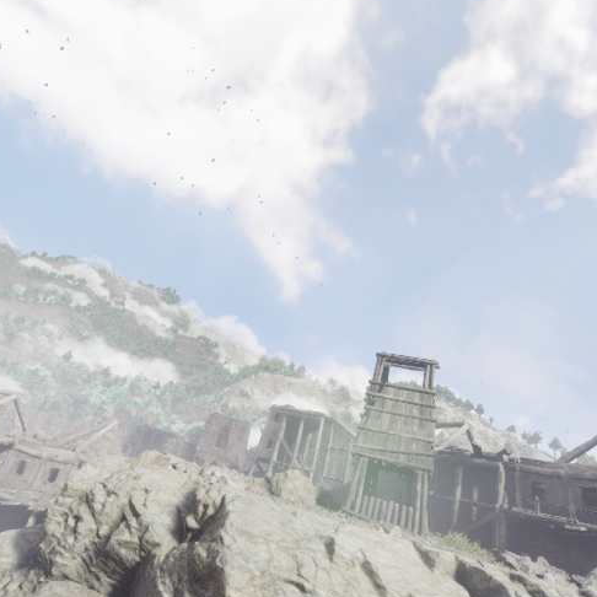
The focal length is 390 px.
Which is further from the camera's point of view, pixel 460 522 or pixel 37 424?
pixel 37 424

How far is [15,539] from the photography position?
1468 centimetres

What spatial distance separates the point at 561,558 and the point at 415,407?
1060 cm

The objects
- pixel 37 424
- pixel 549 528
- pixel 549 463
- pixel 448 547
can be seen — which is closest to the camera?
pixel 448 547

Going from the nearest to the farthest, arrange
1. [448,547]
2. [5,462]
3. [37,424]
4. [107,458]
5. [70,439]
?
1. [448,547]
2. [107,458]
3. [5,462]
4. [70,439]
5. [37,424]

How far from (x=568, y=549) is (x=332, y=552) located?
16.2 metres

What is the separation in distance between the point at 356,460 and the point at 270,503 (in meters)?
7.07

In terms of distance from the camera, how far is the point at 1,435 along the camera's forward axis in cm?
2737

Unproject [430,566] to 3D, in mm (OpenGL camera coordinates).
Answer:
(4043, -8309, -11511)

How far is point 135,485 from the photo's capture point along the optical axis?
45.2 ft

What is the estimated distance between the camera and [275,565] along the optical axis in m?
10.1

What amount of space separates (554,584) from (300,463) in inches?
1218

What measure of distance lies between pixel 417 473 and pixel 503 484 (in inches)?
260

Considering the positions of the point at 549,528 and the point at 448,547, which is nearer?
the point at 448,547

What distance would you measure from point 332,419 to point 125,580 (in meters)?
30.5

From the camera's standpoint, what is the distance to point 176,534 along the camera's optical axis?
1220 cm

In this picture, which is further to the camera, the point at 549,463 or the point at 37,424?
the point at 37,424

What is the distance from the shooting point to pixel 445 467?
2531 cm

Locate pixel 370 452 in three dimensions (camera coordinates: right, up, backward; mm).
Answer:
(3531, -7725, -18764)

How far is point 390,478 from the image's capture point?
90.3 ft

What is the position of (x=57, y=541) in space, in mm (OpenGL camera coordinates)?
(-8074, -8262, -12853)

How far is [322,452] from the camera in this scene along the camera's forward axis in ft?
129

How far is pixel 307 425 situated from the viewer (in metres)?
42.0
